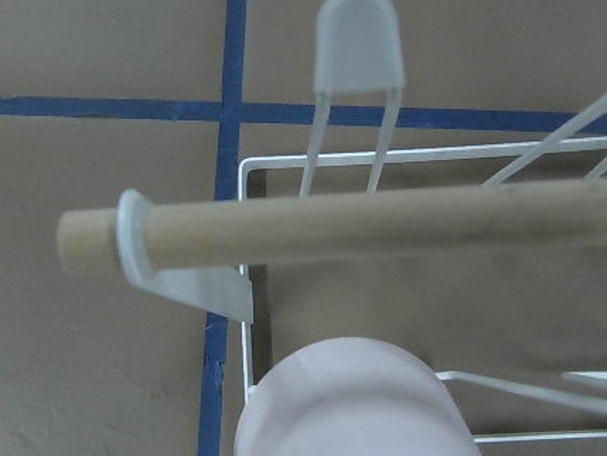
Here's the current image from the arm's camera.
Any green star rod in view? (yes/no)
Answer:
No
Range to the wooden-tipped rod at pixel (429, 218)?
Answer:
Roughly 5.0 in.
